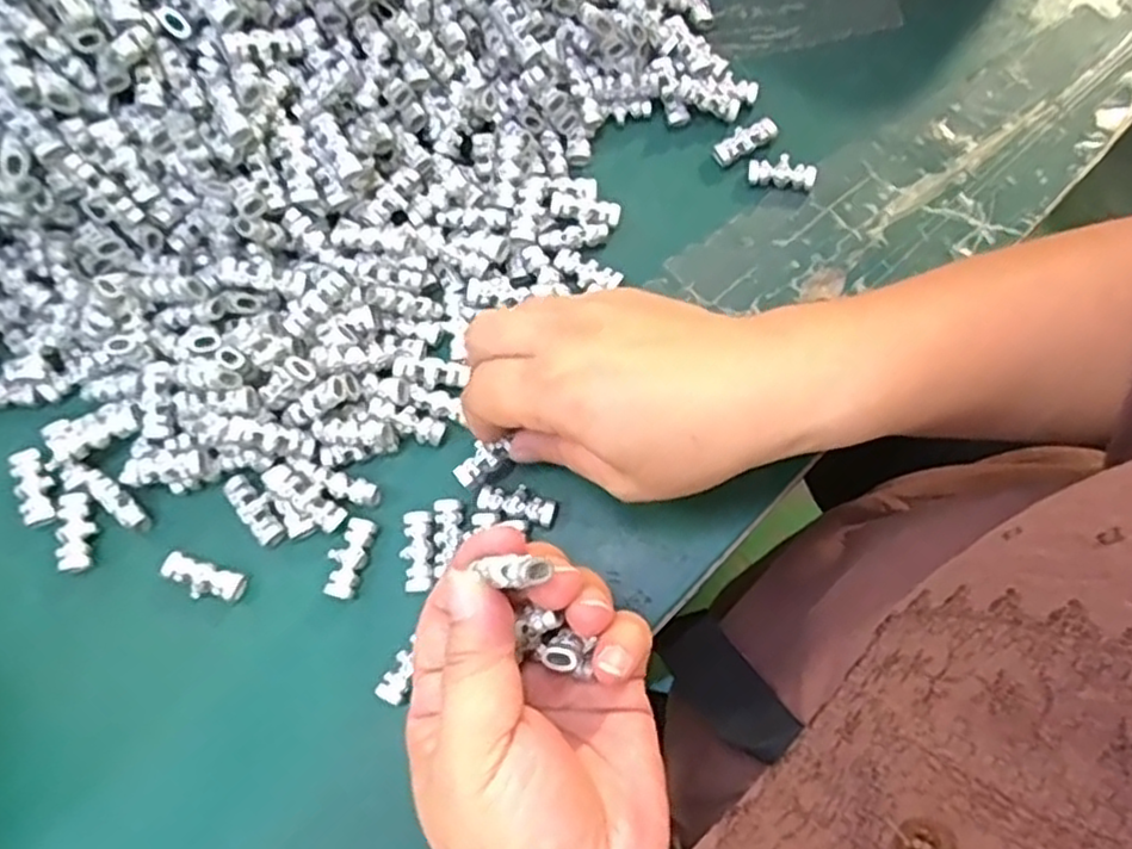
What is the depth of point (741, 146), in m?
0.360
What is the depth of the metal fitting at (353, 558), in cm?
30.6
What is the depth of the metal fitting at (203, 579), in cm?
30.4
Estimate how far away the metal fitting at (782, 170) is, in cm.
36.1
